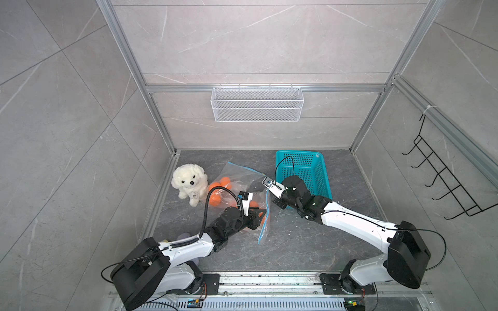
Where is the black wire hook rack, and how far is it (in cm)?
(471, 208), 58.7 cm
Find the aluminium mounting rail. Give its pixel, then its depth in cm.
(297, 284), 76.2 cm
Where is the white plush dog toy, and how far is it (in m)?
(191, 180), 0.861 m
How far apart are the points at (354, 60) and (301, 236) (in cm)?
83.9
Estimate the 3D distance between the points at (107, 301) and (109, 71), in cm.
88.7
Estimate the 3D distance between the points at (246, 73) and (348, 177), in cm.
79.4
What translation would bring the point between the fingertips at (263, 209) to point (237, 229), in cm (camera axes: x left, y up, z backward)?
10.2, -4.5, 11.6
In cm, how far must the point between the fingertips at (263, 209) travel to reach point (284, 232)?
18.0
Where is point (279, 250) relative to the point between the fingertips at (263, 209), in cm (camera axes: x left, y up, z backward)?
-7.0, -18.5, -2.3
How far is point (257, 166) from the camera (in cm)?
113.9
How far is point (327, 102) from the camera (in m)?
1.012
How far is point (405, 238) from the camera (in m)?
0.471
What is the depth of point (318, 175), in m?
1.032
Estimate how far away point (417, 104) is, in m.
0.752
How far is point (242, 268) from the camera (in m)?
0.794
